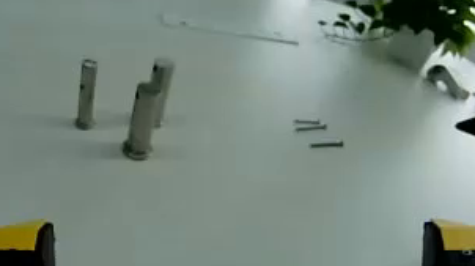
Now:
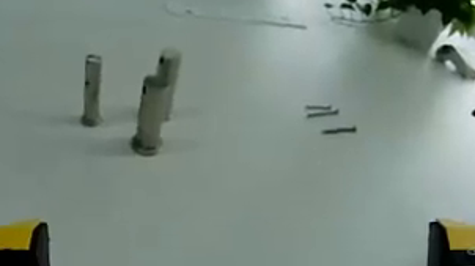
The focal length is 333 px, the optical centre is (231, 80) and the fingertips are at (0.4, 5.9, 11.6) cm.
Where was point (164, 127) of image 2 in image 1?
[155, 133]
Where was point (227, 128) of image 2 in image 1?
[217, 137]
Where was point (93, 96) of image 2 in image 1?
[87, 100]
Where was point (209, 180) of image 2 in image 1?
[199, 186]
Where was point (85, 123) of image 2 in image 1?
[79, 126]
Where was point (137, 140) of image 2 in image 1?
[128, 145]
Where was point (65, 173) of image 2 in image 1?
[58, 174]
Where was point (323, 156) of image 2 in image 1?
[311, 168]
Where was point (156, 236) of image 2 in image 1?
[146, 237]
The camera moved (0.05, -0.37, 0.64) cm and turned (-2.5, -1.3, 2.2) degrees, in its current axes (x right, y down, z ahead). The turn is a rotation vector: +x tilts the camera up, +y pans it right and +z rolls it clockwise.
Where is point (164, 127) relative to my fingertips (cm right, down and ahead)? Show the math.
Same point in image 1: (155, 133)
Lens distortion: small
Corrected for the turn = (155, 133) rotated by (2.5, 1.3, -2.2) degrees = (165, 121)
Parallax in y = 121 - 127 = -6 px, too small to triangulate
Estimated depth: about 29.9 cm
Right of the camera = (x - centre x) * depth / focal length = (164 - 231) * 29.9 / 333 = -6.0 cm
Down from the camera = (y - centre y) * depth / focal length = (127 - 80) * 29.9 / 333 = 4.2 cm
From the fingertips = (right, down, depth) - fingertips = (-6.0, 4.2, 29.9) - (0.4, 5.9, 11.6) = (-6.4, -1.7, 18.3) cm
Between the fingers? no
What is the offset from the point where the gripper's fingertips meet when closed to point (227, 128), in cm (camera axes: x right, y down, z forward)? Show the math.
Same point in image 1: (217, 137)
Lens distortion: small
Corrected for the turn = (217, 137) rotated by (2.5, 1.3, -2.2) degrees = (227, 122)
Parallax in y = 122 - 128 = -6 px, too small to triangulate
Estimated depth: about 32.2 cm
Right of the camera = (x - centre x) * depth / focal length = (227 - 231) * 32.2 / 333 = -0.4 cm
Down from the camera = (y - centre y) * depth / focal length = (128 - 80) * 32.2 / 333 = 4.6 cm
From the fingertips = (right, down, depth) - fingertips = (-0.4, 4.6, 32.2) - (0.4, 5.9, 11.6) = (-0.8, -1.3, 20.6) cm
Between the fingers? no
